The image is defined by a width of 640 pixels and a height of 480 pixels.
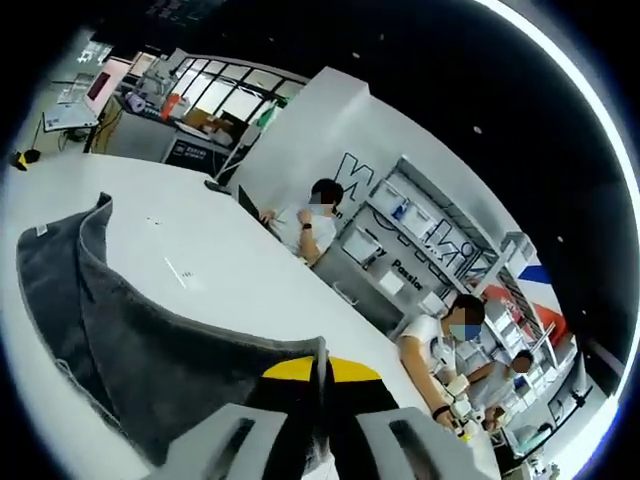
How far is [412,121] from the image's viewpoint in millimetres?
2335

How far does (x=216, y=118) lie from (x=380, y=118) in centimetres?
241.5

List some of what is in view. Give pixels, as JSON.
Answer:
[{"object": "ceiling light strip", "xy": [586, 88]}]

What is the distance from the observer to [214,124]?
2.28 metres

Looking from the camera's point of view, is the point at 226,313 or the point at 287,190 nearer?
the point at 226,313

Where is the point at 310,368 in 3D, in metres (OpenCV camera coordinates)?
(-0.005, 0.054, 0.091)

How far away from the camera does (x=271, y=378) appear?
0.08 m

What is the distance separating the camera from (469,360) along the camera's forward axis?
1.95 meters

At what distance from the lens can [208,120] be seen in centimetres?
218.9

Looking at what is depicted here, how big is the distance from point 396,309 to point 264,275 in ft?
7.61

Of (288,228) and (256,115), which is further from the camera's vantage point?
(256,115)

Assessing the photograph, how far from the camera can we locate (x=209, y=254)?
0.54 metres

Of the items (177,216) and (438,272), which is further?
(438,272)

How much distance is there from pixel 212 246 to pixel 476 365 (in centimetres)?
305.7

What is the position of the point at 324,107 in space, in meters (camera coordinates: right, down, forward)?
(0.037, -2.040, 2.358)

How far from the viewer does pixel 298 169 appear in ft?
8.67

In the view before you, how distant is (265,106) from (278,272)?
3.83 m

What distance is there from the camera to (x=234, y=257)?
0.62 m
